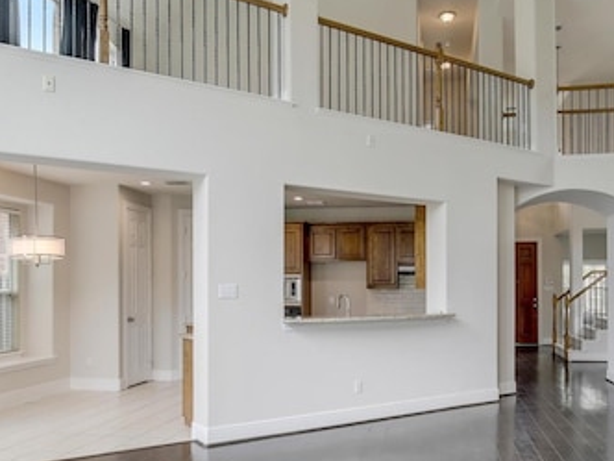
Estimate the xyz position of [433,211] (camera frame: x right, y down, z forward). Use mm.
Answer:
(1389, -183, 6022)

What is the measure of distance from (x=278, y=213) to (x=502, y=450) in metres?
2.70

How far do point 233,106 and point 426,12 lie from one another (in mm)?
5286

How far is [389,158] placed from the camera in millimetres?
5573

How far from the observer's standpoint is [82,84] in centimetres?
421

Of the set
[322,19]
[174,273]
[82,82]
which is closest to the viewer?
[82,82]

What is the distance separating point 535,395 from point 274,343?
360cm

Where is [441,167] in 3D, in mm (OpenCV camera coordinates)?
(1432, -645, 5904)

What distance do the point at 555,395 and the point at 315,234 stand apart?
4.40 metres

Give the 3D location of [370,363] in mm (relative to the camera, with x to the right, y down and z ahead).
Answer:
(627, 1301, 5262)

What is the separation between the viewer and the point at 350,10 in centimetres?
813

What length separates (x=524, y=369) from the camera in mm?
8542

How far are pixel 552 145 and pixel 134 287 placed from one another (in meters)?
5.67

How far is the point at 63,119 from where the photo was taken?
411 cm

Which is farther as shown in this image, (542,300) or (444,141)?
(542,300)

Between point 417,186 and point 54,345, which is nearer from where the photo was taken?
point 417,186

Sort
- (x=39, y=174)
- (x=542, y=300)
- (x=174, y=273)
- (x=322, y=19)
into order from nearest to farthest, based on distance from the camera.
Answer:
1. (x=322, y=19)
2. (x=39, y=174)
3. (x=174, y=273)
4. (x=542, y=300)

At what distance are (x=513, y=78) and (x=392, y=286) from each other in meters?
3.67

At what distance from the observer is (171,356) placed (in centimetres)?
793

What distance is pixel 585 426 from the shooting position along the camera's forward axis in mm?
4911

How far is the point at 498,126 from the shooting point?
22.2ft

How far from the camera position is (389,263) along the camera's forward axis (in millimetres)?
8896

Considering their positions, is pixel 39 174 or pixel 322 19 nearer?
pixel 322 19
